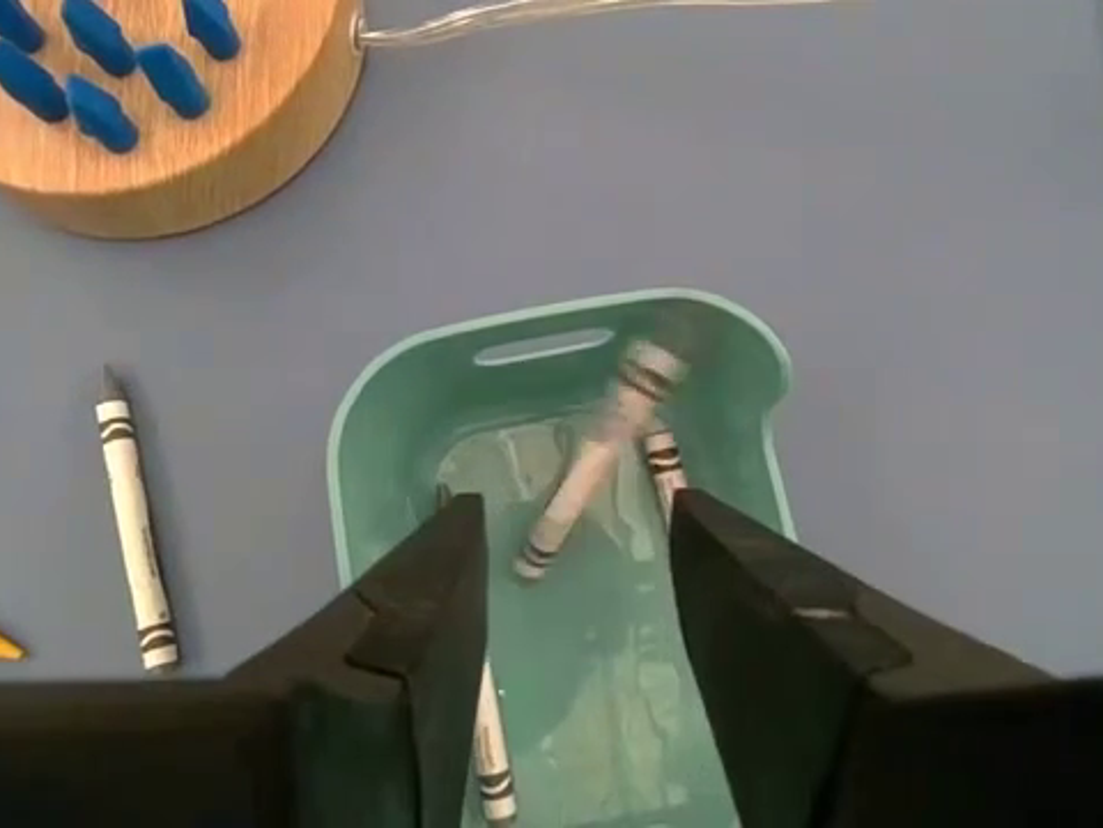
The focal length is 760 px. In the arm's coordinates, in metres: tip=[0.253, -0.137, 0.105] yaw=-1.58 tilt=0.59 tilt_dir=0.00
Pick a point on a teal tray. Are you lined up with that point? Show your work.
Teal tray: pixel (375, 399)
Going straight down, the gripper lands at: (545, 566)
Error right in the image ≈ -0.041 m
Error up in the image ≈ 0.037 m
Image right, in the arm's axes = (cos(yaw), sin(yaw)) = (cos(-1.58), sin(-1.58)) = (-0.009, -1.000)
Image up, in the arm's axes = (-sin(yaw), cos(yaw)) = (1.000, -0.009)
Move = error right × image right + error up × image up = -0.041 × (-0.009, -1.000) + 0.037 × (1.000, -0.009) = (0.037, 0.041) m
Goal = tip + move = (0.253, -0.137) + (0.037, 0.041) = (0.290, -0.096) m
Distance to move = √(0.037² + 0.041²) = 0.055 m
Lined up (within 0.02 m)? 0.055 ≥ 0.02, so no
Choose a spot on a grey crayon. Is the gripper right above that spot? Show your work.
Grey crayon: pixel (582, 470)
Going straight down, the gripper lands at: (545, 566)
Error right in the image ≈ 0.011 m
Error up in the image ≈ 0.027 m
Image right, in the arm's axes = (cos(yaw), sin(yaw)) = (cos(-1.58), sin(-1.58)) = (-0.009, -1.000)
Image up, in the arm's axes = (-sin(yaw), cos(yaw)) = (1.000, -0.009)
Move = error right × image right + error up × image up = 0.011 × (-0.009, -1.000) + 0.027 × (1.000, -0.009) = (0.027, -0.011) m
Goal = tip + move = (0.253, -0.137) + (0.027, -0.011) = (0.280, -0.148) m
Distance to move = √(0.027² + (-0.011)²) = 0.029 m
Lined up (within 0.02 m)? 0.029 ≥ 0.02, so no
